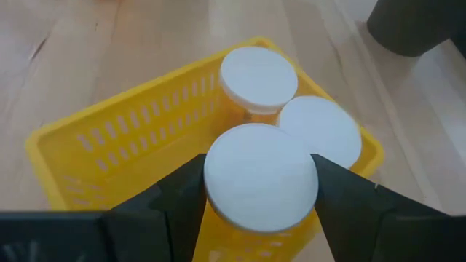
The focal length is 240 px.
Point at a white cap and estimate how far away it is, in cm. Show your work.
Pixel: (261, 180)
Endpoints: (204, 178), (317, 178)
Span in pixels = 317 − 204 = 113 px
Actual span ≈ 4.4 cm
Distance = focal length × actual span ÷ span in pixels = 240 × 4.4 ÷ 113 = 9.3 cm
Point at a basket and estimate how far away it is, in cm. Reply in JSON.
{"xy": [103, 153], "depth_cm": 13.6}
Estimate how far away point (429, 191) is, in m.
0.201
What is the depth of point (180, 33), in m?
0.240
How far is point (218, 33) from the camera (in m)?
0.250
